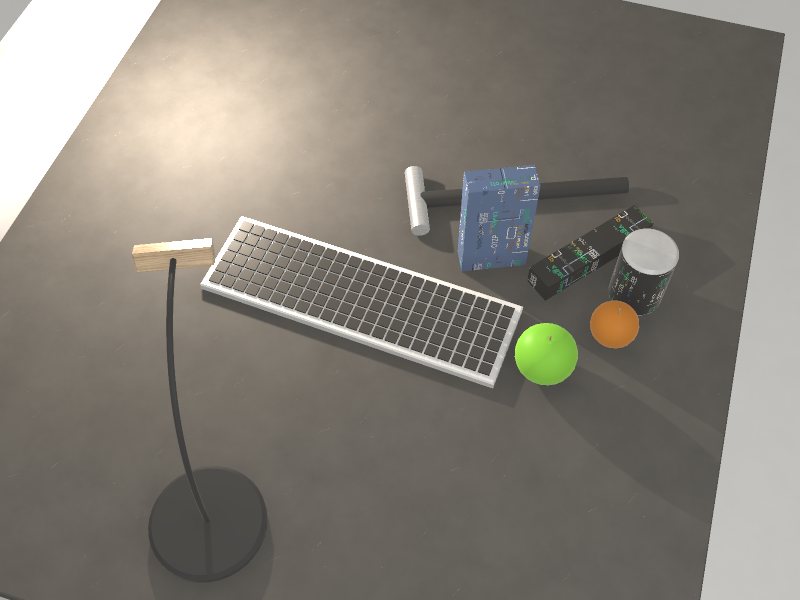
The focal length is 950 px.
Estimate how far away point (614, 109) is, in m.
1.53
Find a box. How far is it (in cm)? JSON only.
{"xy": [497, 217], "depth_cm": 126.4}
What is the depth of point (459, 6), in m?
1.66
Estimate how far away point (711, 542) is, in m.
1.83
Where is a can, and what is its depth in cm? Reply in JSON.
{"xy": [643, 270], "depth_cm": 123.4}
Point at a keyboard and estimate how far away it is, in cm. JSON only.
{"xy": [365, 300], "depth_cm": 131.9}
